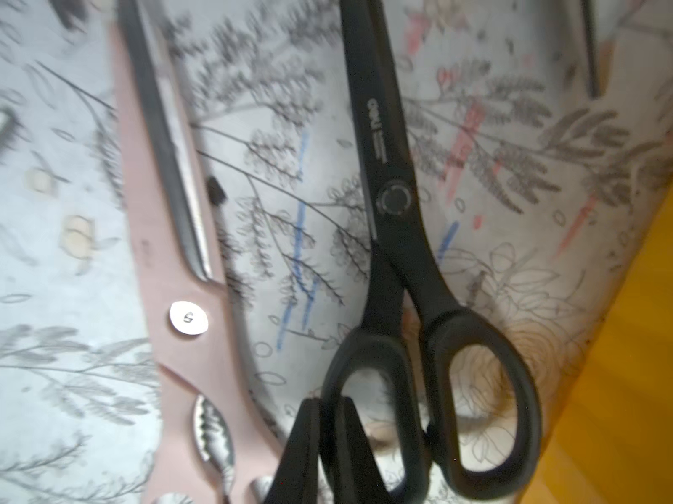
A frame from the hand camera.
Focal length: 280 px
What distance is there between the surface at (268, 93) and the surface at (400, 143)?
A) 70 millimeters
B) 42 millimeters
B)
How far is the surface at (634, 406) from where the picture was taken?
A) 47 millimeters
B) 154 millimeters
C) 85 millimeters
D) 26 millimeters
C)
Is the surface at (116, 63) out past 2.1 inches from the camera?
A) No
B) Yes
B)
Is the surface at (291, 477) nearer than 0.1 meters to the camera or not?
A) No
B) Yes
B)
